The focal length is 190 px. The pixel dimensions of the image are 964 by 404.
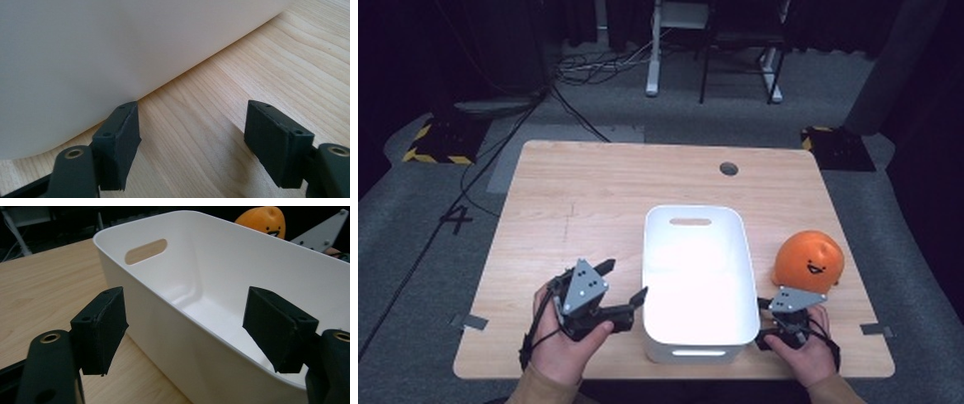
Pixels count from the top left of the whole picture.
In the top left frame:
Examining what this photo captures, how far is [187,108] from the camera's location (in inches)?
4.70

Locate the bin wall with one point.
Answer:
(103,49)

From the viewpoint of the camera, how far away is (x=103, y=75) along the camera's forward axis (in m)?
0.076

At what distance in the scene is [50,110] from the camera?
0.238ft

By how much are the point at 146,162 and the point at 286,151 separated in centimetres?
6.9

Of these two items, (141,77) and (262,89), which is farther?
(262,89)

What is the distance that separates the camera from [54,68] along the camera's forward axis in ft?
0.208

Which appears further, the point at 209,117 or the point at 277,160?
the point at 209,117

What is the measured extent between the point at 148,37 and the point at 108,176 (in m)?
0.055

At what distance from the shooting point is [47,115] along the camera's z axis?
7.4 centimetres

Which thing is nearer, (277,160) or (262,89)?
(277,160)

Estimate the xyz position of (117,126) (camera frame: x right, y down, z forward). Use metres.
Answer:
(-0.022, 0.010, 0.070)

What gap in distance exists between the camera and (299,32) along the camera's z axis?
0.155 metres

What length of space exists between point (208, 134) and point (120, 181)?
0.060 m

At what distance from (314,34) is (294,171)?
14.0 centimetres

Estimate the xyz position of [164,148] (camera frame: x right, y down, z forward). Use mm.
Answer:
(-6, 28, 106)

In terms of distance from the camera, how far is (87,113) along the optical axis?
0.084 m

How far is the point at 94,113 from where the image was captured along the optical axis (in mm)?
87
